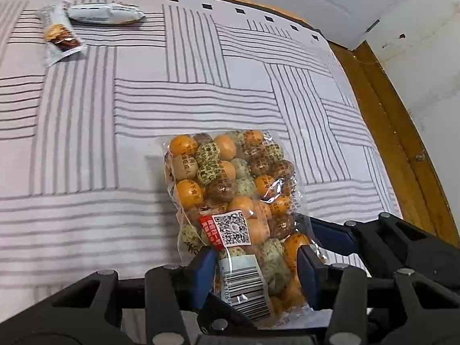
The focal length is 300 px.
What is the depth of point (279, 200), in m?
0.19
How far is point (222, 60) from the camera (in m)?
0.36
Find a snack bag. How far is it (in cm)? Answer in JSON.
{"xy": [234, 191], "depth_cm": 18.3}
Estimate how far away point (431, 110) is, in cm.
132.7
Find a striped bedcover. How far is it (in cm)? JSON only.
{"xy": [45, 172], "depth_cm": 20.3}
